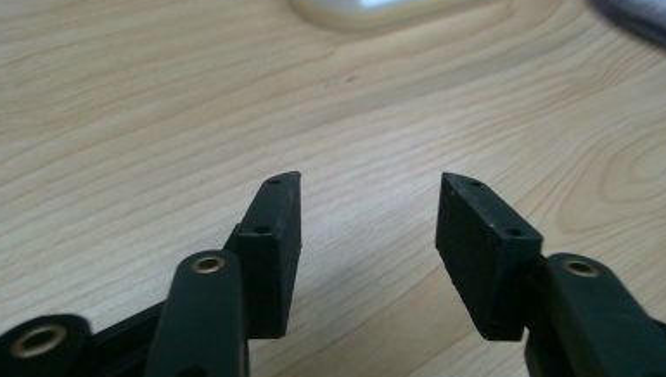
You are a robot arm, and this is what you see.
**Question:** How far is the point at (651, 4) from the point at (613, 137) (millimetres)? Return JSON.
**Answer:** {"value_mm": 129}

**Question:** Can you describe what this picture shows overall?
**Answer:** A black two-jawed gripper reaches in over a light wooden surface with visible grain. At the top edge there is part of a pale, rounded object, and a dark grey item peeks in at the top right corner. Both of those are cut off by the frame.

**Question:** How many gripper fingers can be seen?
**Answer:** Two gripper fingers can be seen.

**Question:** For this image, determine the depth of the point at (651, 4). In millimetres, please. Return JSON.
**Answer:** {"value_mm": 239}

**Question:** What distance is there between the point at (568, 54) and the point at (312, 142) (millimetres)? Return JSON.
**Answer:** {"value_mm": 170}

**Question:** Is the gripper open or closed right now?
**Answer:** The gripper is open.

